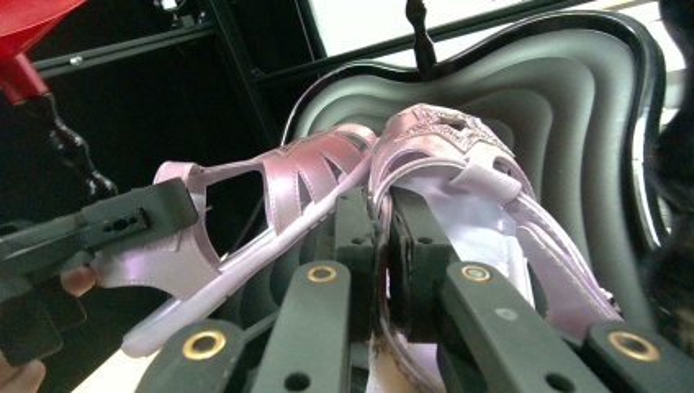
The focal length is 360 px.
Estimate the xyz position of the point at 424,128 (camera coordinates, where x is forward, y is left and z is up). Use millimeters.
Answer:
(143, -32, 27)

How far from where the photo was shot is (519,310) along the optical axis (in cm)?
6.0

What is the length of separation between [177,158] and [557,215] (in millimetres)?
1188

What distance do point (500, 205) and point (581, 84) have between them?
0.485ft

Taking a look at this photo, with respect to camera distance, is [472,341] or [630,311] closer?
[472,341]

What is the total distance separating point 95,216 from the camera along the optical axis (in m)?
0.147

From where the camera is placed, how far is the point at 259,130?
138.4 cm

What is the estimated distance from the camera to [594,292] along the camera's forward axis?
0.098 m

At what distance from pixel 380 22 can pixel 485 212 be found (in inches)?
45.92

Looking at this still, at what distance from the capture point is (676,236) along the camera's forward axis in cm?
6.8

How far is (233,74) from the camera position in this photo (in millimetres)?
1309

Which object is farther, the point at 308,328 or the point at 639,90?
the point at 639,90

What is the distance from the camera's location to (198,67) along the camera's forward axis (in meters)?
1.233

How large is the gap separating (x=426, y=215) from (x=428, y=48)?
0.767 ft

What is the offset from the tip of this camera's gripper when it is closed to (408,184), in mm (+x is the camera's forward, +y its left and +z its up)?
(16, -14, 11)

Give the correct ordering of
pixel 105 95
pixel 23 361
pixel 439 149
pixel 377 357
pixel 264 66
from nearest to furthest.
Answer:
pixel 377 357 → pixel 439 149 → pixel 23 361 → pixel 105 95 → pixel 264 66

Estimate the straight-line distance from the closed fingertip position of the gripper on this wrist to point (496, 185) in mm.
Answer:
41

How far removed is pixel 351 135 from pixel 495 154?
9.1 centimetres

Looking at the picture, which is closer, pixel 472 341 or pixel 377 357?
pixel 472 341

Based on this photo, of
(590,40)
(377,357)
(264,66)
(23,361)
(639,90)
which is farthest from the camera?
(264,66)

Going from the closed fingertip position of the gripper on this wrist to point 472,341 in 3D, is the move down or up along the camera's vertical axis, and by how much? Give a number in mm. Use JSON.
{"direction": "down", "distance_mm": 18}

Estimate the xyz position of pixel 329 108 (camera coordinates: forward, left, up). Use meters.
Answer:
(0.337, 0.015, 0.082)

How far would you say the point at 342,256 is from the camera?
7.8 centimetres

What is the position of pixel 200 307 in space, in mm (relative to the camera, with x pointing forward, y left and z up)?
(170, 70, -54)

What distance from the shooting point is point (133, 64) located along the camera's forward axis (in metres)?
1.052

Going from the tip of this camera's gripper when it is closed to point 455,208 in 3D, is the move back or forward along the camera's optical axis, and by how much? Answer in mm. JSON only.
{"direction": "forward", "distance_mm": 19}

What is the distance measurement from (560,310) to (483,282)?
0.062 metres
